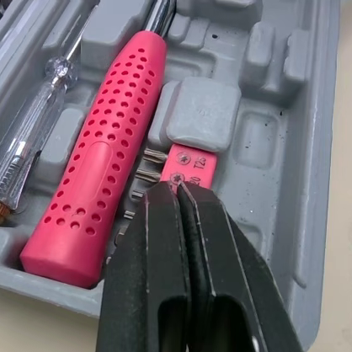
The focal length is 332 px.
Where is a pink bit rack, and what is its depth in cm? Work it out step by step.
Pixel: (194, 167)
Edges: (165, 161), (214, 172)
Span in pixels = sqrt((214 - 165)^2 + (172 - 161)^2) = 50 px
Physical span ≈ 1.6 cm
Distance from the camera = focal length * physical span / span in pixels = 332 * 1.6 / 50 = 10.6 cm
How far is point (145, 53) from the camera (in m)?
0.127
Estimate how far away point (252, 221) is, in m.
0.112
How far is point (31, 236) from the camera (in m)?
0.098
